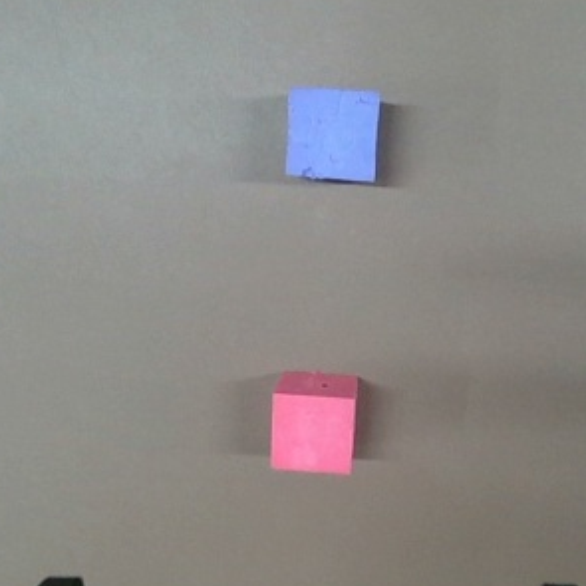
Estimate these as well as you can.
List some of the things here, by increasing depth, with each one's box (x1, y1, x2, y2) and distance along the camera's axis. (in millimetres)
- blue cube: [286, 87, 381, 183]; 519 mm
- pink cube: [270, 371, 360, 475]; 562 mm

